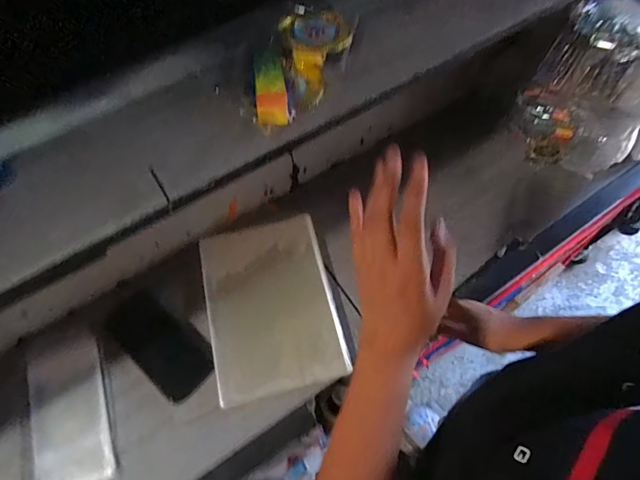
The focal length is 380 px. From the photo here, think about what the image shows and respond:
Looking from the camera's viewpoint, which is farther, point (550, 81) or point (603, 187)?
point (603, 187)

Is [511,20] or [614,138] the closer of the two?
[511,20]

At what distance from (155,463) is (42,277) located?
1.046ft

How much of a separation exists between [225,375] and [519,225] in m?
0.585

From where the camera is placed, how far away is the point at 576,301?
1371 millimetres

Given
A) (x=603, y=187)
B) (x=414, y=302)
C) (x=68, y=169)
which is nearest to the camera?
(x=414, y=302)

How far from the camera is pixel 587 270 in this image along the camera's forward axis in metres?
1.426

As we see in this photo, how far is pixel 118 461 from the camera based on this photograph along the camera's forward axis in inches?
19.66

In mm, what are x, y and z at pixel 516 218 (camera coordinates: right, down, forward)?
(372, -41, 726)

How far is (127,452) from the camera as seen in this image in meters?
0.507

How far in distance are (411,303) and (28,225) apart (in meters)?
0.342

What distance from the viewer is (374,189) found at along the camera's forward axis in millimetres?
308

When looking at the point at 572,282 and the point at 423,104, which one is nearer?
the point at 423,104

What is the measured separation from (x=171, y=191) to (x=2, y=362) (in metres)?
0.451

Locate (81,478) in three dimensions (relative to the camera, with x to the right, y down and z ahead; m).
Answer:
(-0.301, 0.301, 0.484)

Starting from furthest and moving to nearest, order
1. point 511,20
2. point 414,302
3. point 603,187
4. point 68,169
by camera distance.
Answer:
point 603,187, point 511,20, point 68,169, point 414,302

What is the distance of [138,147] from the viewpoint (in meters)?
0.377

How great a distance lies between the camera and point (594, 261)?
1.456m

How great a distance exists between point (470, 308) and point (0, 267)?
487 millimetres

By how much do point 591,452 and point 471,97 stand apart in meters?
0.691

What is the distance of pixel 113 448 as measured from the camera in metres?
0.506

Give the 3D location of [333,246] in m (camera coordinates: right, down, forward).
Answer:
(0.022, 0.011, 0.633)

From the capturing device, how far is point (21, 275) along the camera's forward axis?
12.49 inches
